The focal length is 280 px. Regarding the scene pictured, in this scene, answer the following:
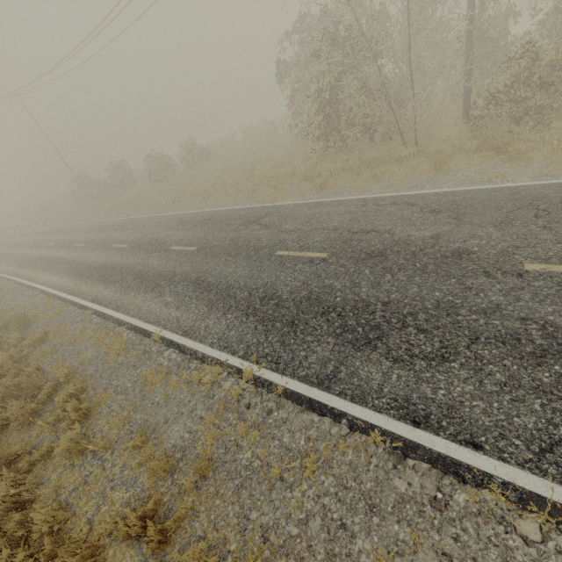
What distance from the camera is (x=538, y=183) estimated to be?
7.07 meters

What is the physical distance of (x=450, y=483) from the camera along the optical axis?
3404mm

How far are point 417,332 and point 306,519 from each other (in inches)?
128

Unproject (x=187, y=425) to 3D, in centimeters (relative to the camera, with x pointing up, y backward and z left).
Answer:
(-274, -533, 177)

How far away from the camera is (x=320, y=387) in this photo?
480 cm

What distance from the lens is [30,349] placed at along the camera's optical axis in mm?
9773

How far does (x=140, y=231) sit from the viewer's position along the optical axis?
16.0m

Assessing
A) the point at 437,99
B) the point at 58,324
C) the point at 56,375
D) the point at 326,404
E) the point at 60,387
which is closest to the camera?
the point at 326,404

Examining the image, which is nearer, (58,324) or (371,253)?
(371,253)

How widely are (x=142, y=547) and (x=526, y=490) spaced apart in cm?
499

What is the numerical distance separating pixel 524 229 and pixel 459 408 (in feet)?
14.3

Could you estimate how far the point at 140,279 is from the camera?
10.8 meters

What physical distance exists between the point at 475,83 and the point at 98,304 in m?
19.0

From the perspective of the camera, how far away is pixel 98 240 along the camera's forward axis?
1777cm

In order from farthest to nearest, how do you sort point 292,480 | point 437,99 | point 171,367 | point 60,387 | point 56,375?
1. point 437,99
2. point 56,375
3. point 60,387
4. point 171,367
5. point 292,480

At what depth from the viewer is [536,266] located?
5.04 meters

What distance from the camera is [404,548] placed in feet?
10.3

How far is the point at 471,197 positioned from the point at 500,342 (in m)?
4.94

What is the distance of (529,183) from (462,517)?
791cm

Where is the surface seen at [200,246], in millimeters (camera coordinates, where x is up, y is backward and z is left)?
(1381, -11188, 3199)

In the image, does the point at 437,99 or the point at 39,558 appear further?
the point at 437,99

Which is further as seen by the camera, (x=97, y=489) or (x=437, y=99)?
(x=437, y=99)
